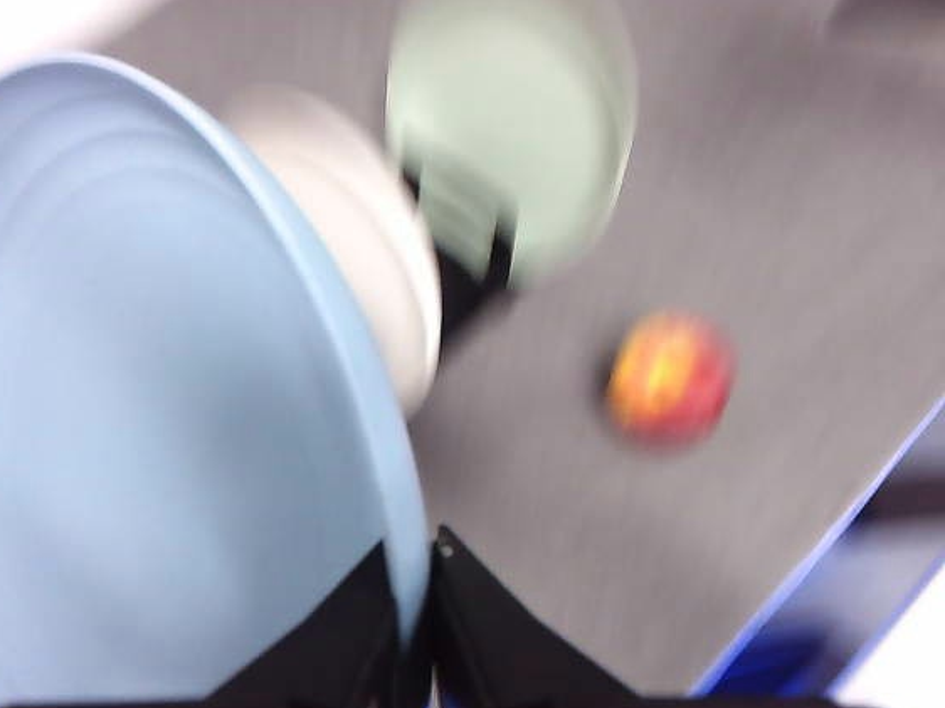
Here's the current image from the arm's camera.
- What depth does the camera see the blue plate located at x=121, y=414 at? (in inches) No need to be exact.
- Around 7 in
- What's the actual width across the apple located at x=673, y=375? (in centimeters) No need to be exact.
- Around 7 cm
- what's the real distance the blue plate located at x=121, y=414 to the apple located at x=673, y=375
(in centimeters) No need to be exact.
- Around 35 cm
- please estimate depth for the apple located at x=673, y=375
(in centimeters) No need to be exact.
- Around 46 cm
